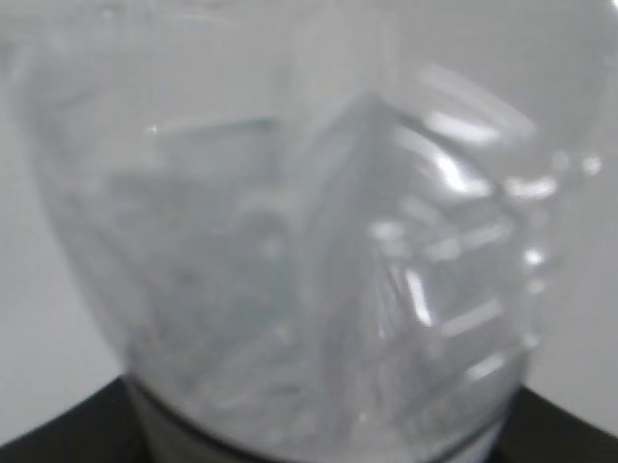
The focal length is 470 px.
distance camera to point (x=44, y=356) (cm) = 37.7
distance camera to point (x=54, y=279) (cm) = 38.3
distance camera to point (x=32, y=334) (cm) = 37.0
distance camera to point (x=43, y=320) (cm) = 37.8
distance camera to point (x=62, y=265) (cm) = 39.2
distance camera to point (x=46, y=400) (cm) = 37.5
